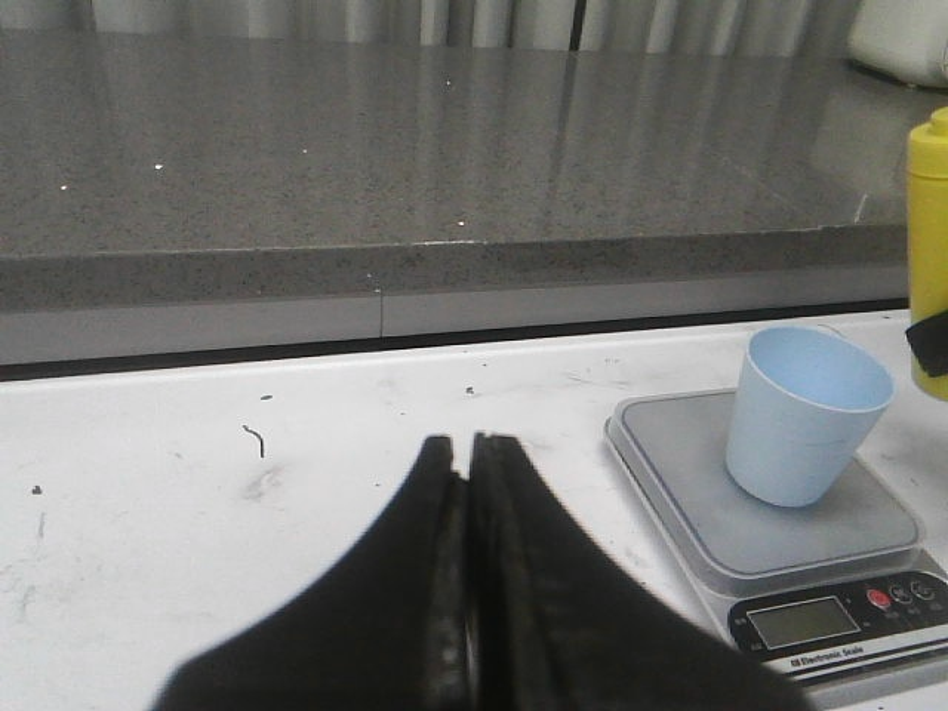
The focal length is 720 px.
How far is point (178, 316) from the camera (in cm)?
52.2
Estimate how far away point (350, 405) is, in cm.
52.0
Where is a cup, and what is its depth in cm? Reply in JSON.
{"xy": [772, 458], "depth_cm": 39.7}
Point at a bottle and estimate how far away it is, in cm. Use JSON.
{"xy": [926, 188], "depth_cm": 36.5}
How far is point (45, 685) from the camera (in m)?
0.334
